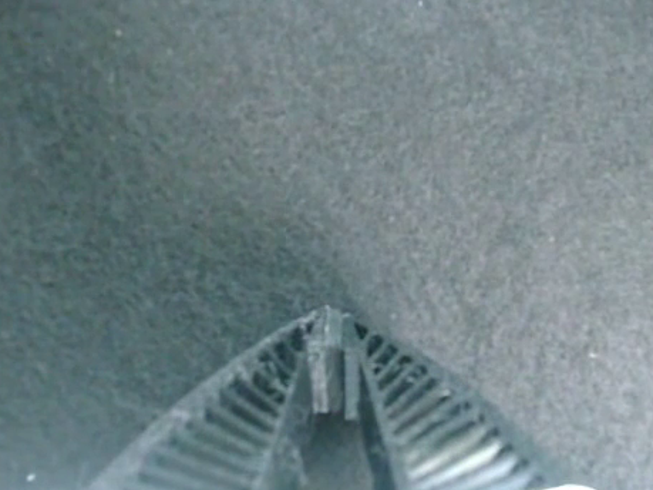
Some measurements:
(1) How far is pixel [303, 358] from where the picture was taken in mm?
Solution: roughly 118 mm
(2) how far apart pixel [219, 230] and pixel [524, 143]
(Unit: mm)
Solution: roughly 69 mm
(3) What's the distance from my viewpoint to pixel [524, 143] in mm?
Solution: roughly 137 mm
